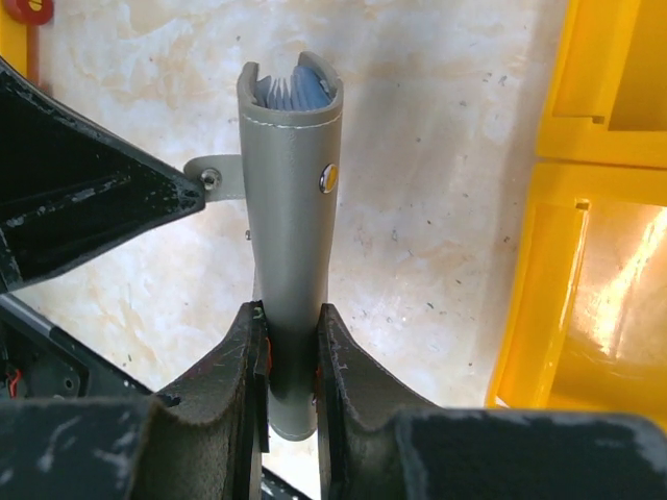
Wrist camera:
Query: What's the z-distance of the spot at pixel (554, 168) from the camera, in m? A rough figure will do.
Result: about 0.17 m
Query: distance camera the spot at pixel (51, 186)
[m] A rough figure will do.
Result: about 0.14 m
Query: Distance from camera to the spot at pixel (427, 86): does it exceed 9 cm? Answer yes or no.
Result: yes
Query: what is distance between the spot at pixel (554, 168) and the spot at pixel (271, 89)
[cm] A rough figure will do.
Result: about 12 cm
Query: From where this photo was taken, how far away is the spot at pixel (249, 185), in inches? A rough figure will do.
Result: about 4 in
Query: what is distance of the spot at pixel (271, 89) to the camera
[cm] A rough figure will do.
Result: about 10 cm
